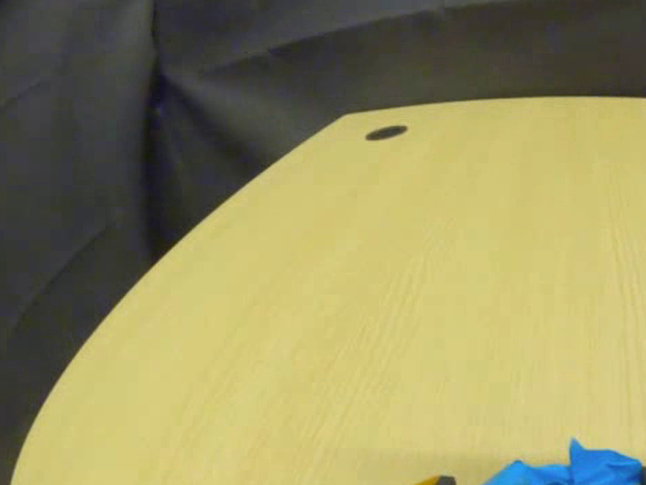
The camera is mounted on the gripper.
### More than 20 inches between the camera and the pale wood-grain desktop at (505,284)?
no

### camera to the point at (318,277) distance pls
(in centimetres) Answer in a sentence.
Looking through the camera, the point at (318,277) is about 32.3 centimetres away.

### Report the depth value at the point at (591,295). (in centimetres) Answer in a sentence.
The point at (591,295) lies at roughly 20.8 centimetres from the camera.

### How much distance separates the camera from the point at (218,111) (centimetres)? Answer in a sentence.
Measured from the camera, the point at (218,111) is 89.9 centimetres away.

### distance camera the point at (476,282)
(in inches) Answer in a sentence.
The camera sees the point at (476,282) at a depth of 10.0 inches.

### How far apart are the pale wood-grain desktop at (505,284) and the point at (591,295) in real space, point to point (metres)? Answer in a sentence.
Measured in 3D, the distance from the pale wood-grain desktop at (505,284) to the point at (591,295) is 0.053 metres.

